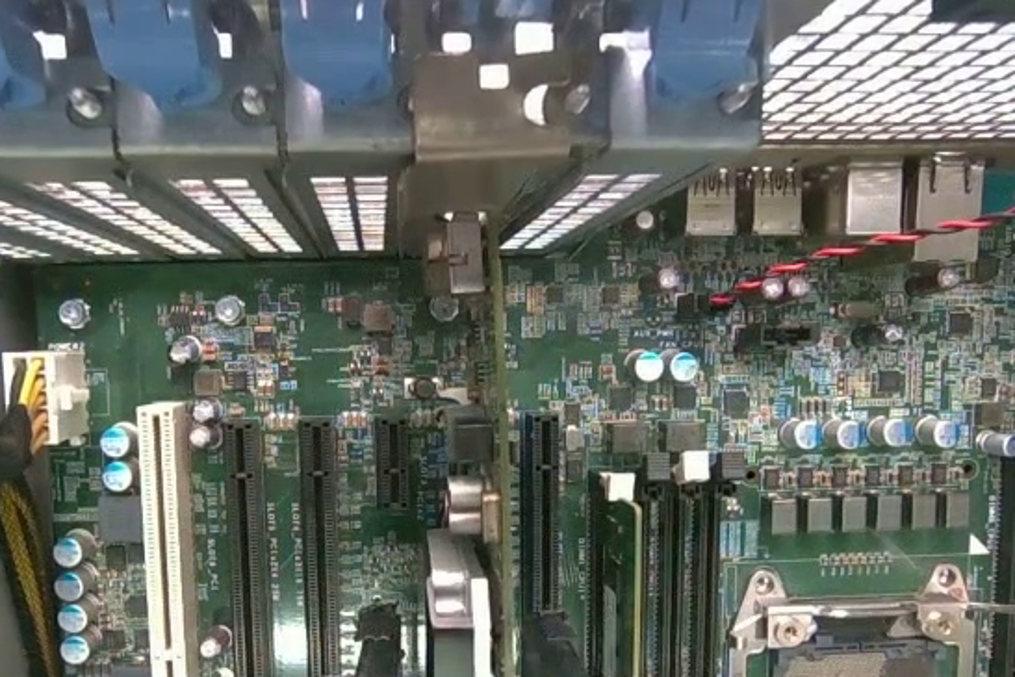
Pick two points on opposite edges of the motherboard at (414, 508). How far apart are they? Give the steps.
Physical size ≈ 27.5 cm
Opposite edges: (54, 518), (1000, 493)
Apparent size = √((1000 - 54)² + (518 - 493)²) = 946 px
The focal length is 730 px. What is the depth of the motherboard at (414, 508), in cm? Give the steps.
Depth = focal length × physical size / apparent size = 730 × 27.5 / 946 = 21.2 cm
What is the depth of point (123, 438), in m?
0.194
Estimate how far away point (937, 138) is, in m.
0.169
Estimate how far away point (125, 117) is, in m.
0.090
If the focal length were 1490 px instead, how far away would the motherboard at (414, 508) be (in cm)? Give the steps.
Depth = focal length × physical size / apparent size = 1490 × 27.5 / 946 = 43.3 cm
